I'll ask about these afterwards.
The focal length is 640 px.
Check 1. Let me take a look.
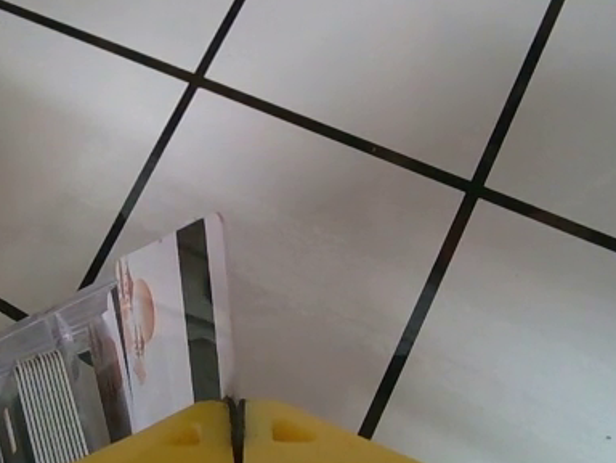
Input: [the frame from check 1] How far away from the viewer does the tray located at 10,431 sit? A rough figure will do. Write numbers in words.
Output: one hundred thirty-eight millimetres
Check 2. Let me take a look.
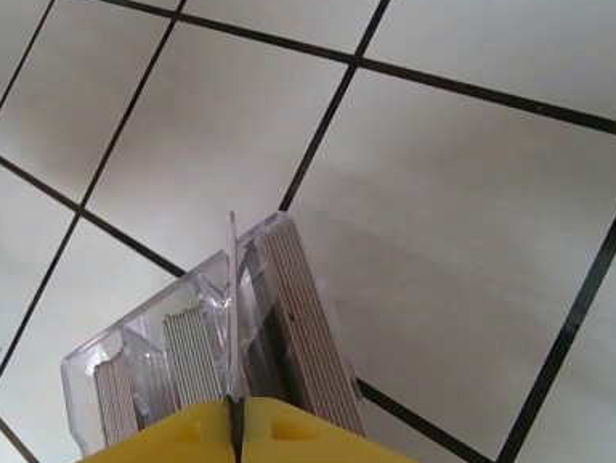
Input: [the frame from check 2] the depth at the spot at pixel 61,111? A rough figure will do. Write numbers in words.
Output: three hundred six millimetres
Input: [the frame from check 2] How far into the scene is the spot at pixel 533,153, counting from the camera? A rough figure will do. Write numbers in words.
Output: one hundred ninety-seven millimetres
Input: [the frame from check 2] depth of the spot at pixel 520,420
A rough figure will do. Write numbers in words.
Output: one hundred eighty-two millimetres
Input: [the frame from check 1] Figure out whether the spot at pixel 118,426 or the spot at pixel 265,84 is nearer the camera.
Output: the spot at pixel 118,426
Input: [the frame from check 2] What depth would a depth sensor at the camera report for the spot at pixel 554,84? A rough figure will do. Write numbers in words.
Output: two hundred millimetres
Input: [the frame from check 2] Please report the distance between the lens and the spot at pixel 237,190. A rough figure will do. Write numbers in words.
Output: two hundred forty-four millimetres
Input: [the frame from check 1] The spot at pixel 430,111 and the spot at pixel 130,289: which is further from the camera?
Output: the spot at pixel 430,111
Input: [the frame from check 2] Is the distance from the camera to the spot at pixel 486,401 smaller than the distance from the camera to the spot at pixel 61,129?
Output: yep
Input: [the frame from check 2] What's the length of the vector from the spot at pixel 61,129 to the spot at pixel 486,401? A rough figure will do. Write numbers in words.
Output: two hundred thirty millimetres
